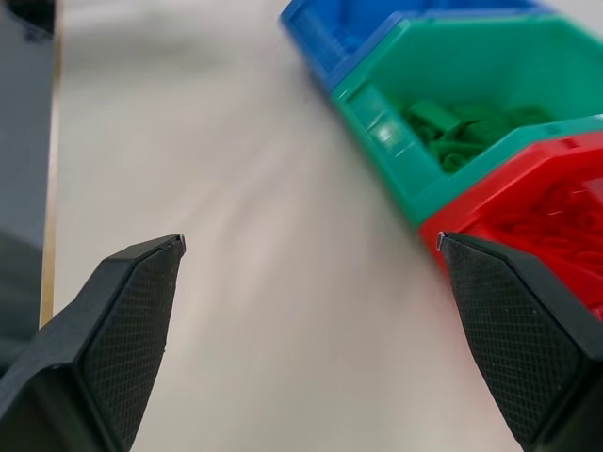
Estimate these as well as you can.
Operator: Work out how far pixel (412, 24) is from the camera's viewpoint.
1. 2.146 m 2. 0.488 m 3. 1.023 m 4. 0.232 m
Robot: 4. 0.232 m
Operator: how far past pixel (97, 314) is pixel (55, 254), depth-wise
1. 0.140 m 2. 0.284 m
Robot: 1. 0.140 m
Operator: How far do you reckon pixel (97, 314) is from pixel (383, 105)?
1. 0.151 m 2. 0.302 m 3. 0.214 m 4. 0.107 m
Robot: 3. 0.214 m
Operator: How far off is pixel (383, 105) from whoever took this picture?
1. 0.134 m 2. 0.407 m 3. 0.711 m 4. 0.234 m
Robot: 4. 0.234 m
Operator: what is distance of pixel (217, 234) to the camera
1. 0.157 m 2. 0.220 m
Robot: 2. 0.220 m
Operator: i need the depth for pixel (163, 347)
1. 0.084 m 2. 0.050 m
Robot: 1. 0.084 m
